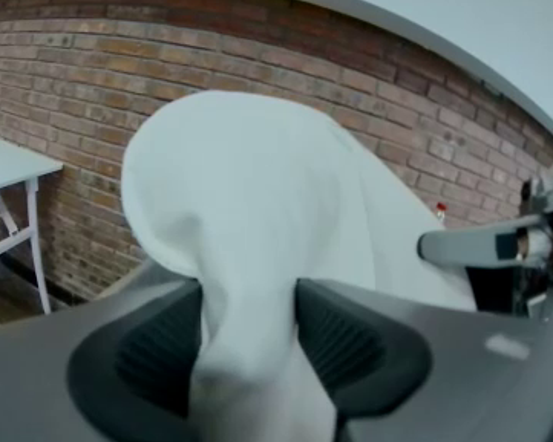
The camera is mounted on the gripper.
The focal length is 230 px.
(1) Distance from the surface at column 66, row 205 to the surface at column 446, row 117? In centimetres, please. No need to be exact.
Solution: 143cm
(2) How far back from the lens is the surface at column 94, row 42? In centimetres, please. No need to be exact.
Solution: 46cm
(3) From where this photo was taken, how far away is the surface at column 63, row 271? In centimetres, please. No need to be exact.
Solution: 81cm
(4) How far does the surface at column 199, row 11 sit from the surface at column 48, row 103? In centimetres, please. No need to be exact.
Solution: 65cm
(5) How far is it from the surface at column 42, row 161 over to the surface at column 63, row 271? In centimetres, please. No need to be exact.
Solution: 53cm
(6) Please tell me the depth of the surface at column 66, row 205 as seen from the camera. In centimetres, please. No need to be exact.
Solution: 68cm
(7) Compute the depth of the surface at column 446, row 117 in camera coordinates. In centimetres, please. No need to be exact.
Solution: 65cm
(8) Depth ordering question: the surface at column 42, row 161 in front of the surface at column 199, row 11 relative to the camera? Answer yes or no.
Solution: No
